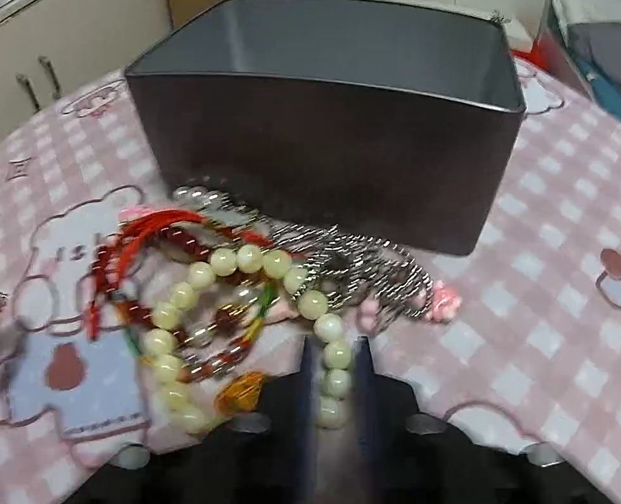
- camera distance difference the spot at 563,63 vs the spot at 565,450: 918 millimetres
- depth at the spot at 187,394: 116 millimetres
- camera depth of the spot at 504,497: 60 millimetres
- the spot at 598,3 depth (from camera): 997 millimetres
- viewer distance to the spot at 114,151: 205 millimetres
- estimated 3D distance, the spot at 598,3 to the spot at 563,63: 439 millimetres
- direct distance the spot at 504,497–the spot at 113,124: 268 millimetres
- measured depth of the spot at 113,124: 223 millimetres
